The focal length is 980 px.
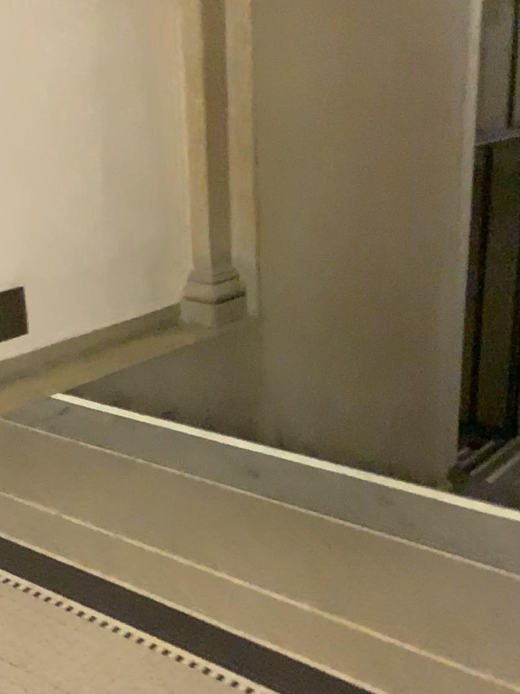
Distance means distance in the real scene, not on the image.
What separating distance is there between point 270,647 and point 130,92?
2.97 metres

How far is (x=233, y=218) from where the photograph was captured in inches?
192

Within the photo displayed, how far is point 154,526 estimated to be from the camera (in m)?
2.82

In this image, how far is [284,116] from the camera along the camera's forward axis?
195 inches

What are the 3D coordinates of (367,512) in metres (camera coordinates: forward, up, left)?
(2.89, -0.49, -0.32)

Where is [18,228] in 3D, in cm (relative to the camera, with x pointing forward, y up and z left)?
(407, 49, 100)

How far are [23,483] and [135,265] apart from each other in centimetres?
181

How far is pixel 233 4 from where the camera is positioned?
4.61 metres

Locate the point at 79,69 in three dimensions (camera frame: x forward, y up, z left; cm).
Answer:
(420, 118, 77)

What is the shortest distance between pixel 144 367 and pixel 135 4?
5.30ft

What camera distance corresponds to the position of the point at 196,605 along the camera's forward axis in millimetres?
2398

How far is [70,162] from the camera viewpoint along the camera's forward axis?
4244 millimetres

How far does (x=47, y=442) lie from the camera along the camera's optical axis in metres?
3.42

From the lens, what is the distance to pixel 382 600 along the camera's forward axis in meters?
2.41

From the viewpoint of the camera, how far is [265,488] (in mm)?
3039
